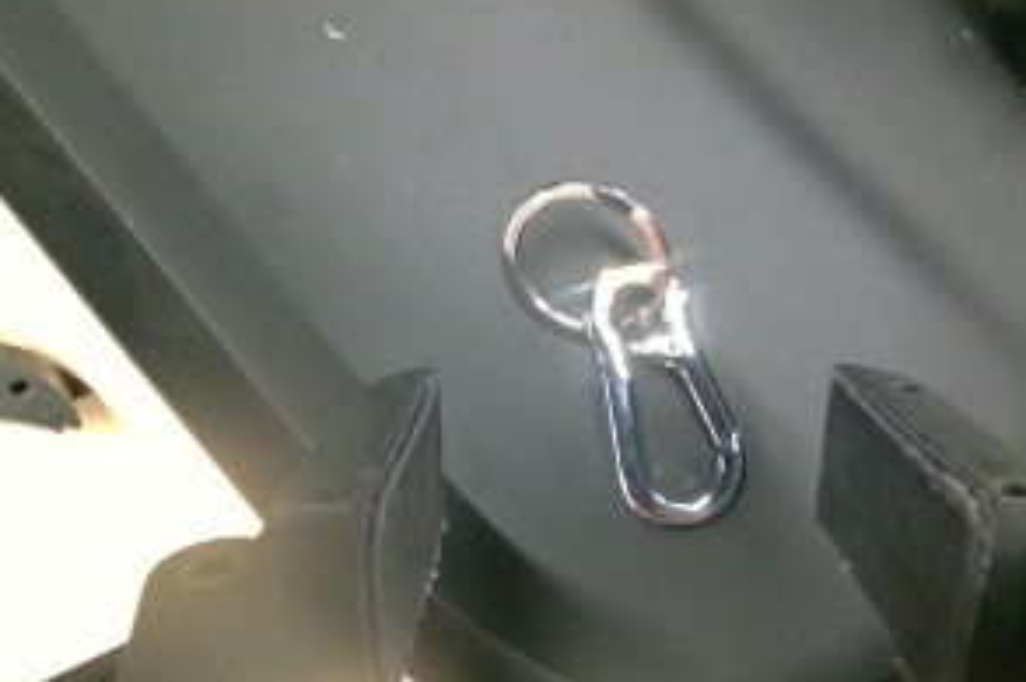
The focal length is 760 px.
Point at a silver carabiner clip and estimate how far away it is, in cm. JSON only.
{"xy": [653, 341], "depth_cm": 14.3}
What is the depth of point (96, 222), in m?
0.142
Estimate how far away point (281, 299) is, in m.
0.148
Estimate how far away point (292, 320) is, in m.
0.148
